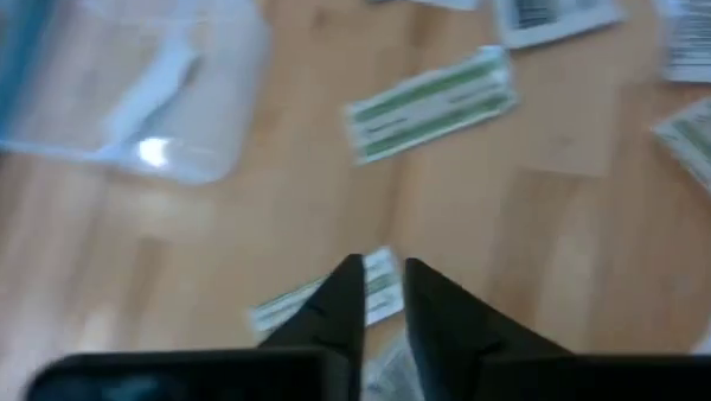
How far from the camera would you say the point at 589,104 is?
197 mm

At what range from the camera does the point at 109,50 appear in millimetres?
313

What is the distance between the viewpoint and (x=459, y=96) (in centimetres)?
21.8

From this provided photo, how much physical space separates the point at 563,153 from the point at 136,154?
10.86 inches

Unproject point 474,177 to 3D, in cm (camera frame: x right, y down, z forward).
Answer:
(6.3, -1.2, 20.5)

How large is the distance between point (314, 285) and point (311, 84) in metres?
0.127

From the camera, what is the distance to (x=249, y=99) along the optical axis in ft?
0.852

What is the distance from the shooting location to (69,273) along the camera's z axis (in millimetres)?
269

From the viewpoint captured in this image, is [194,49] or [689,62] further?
[194,49]

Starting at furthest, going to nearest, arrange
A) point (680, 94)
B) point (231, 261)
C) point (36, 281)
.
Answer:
point (36, 281) → point (231, 261) → point (680, 94)

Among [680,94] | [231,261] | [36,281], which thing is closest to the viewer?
[680,94]

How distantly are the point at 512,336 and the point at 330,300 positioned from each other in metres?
0.034

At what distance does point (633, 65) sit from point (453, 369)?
203 millimetres

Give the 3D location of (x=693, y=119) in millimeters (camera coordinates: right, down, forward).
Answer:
(159, -38, 181)

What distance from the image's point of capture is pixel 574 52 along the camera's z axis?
0.206 meters

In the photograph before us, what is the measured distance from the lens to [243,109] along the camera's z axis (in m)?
0.259

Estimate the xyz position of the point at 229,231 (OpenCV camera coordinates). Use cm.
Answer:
(-7.9, 2.0, 24.0)

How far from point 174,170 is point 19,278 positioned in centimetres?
15.4

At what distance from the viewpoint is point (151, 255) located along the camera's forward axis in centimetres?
25.3

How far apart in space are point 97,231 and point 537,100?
299 mm

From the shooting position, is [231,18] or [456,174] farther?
[231,18]

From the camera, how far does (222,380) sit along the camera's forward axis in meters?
0.036

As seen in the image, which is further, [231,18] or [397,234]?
[231,18]
